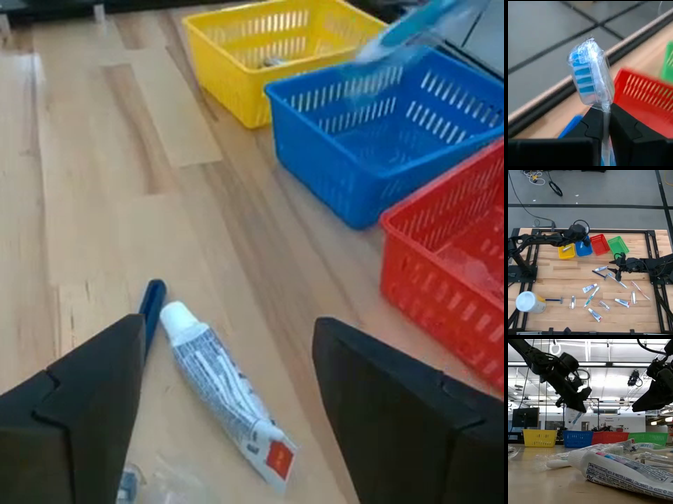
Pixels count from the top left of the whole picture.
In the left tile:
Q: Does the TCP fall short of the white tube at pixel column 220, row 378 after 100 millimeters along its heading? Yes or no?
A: no
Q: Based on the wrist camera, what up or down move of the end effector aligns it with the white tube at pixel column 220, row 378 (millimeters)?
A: 66 millimeters down.
